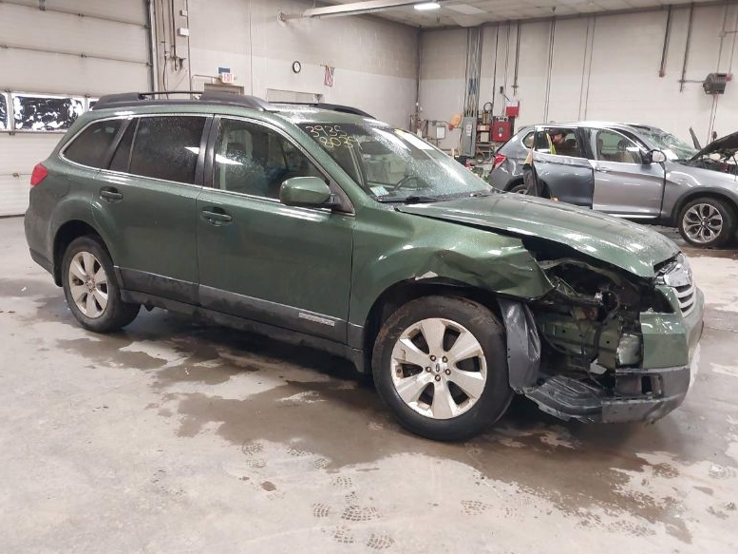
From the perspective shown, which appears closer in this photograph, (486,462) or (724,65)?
(486,462)

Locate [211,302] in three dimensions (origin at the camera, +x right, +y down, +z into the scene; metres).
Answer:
(-0.96, 0.16, 3.67)

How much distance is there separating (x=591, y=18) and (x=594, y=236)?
14460 millimetres

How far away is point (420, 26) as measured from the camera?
57.7 ft

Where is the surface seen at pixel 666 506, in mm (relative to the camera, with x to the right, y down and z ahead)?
(1235, 951, 2482)

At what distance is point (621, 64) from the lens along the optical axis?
1481 centimetres

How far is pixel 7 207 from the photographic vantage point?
10398 mm

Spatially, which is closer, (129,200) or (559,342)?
(559,342)

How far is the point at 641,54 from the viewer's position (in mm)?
14488

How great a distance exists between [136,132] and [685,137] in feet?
45.4

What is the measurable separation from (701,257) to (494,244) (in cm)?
642

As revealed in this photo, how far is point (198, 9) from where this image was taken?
39.8 ft

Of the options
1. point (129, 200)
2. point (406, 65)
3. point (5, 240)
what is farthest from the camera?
point (406, 65)

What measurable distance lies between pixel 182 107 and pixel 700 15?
1392 centimetres

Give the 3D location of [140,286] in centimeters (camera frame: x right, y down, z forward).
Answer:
(-152, 6, 399)

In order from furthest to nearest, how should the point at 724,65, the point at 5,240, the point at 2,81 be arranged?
the point at 724,65, the point at 2,81, the point at 5,240

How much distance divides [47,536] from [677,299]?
9.14ft

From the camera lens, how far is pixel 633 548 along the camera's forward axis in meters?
2.20

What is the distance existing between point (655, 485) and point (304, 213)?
213 centimetres

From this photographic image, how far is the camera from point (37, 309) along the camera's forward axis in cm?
506

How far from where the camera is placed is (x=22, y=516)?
7.62 feet

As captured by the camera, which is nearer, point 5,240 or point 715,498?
point 715,498

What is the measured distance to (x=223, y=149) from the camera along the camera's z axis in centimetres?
362
